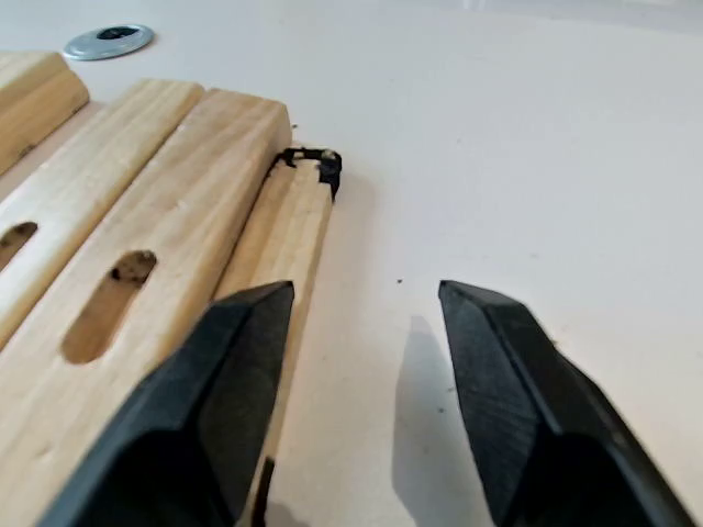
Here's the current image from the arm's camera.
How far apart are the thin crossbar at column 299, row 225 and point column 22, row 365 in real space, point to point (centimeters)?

About 8.0cm.

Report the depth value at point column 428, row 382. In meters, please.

About 0.090m.

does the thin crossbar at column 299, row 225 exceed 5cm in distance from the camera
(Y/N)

Y.

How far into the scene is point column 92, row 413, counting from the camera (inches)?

About 2.7in.

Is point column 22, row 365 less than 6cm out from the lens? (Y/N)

N.

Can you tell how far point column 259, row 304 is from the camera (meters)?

About 0.078m.

